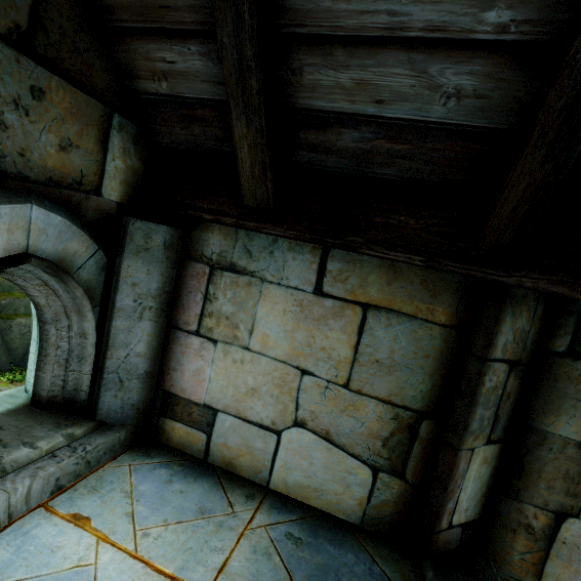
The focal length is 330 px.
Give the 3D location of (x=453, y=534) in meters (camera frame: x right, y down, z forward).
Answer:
(0.88, 1.31, 1.70)

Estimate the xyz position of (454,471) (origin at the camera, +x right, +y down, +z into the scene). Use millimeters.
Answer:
(821, 910, 1592)

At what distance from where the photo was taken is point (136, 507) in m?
1.60

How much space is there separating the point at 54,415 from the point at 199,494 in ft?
3.14

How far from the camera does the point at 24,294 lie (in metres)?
25.5

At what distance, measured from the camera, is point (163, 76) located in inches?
66.2

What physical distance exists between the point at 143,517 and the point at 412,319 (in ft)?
5.40

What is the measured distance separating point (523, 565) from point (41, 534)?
8.06 feet

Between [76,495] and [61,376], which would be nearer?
[76,495]

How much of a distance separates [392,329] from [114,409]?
1.70 m

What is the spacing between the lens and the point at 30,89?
1420 millimetres

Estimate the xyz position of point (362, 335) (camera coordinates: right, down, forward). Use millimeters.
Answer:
(394, 251, 1773)

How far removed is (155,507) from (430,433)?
1.46 meters

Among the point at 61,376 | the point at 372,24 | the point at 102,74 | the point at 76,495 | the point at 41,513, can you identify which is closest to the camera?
the point at 372,24

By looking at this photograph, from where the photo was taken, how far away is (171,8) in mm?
1443

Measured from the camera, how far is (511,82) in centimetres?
120

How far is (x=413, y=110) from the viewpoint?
1.38 meters

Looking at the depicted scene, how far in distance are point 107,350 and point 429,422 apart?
6.03 ft

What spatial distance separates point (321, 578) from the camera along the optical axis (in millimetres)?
1426

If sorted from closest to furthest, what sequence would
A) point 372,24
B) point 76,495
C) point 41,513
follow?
point 372,24
point 41,513
point 76,495

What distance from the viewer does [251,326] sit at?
1.96m

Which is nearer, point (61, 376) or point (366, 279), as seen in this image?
point (366, 279)

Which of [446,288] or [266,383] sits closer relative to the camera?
[446,288]
